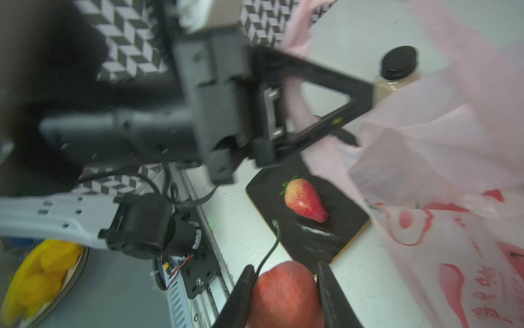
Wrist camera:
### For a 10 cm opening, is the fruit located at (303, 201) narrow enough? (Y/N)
Y.

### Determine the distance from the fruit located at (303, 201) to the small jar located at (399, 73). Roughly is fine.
20 cm.

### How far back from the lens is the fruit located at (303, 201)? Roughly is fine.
26 cm.

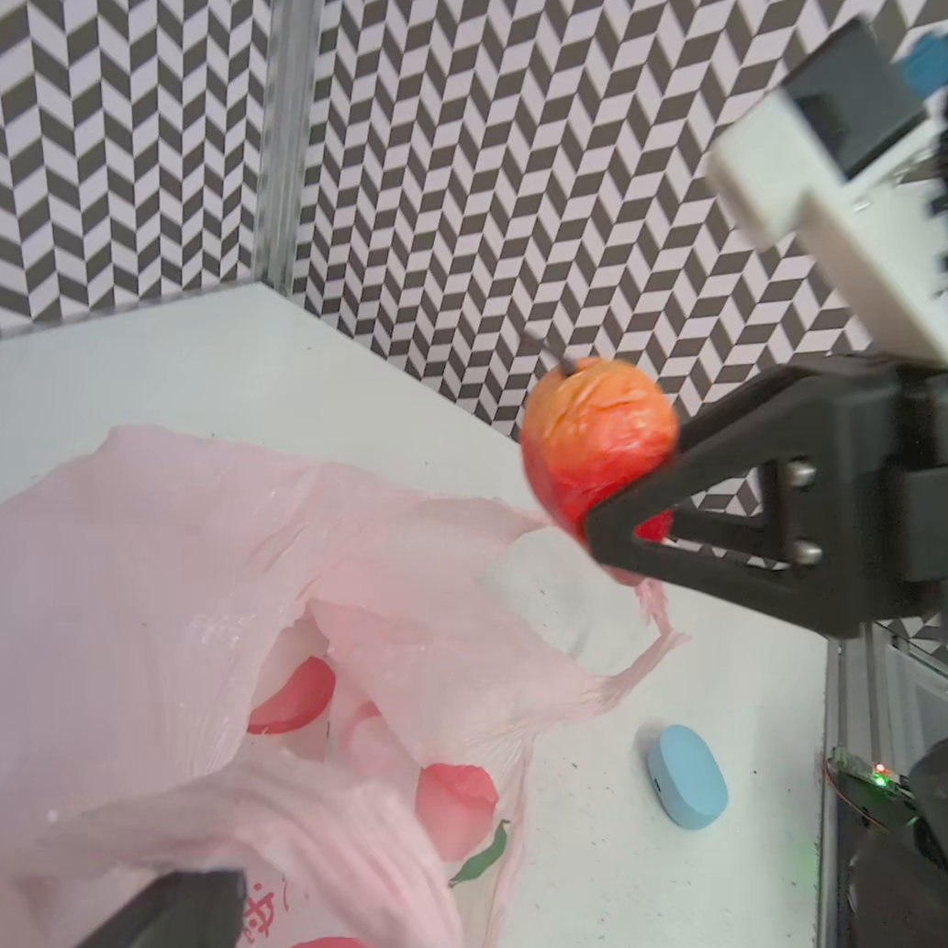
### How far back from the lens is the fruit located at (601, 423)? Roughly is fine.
18 cm.

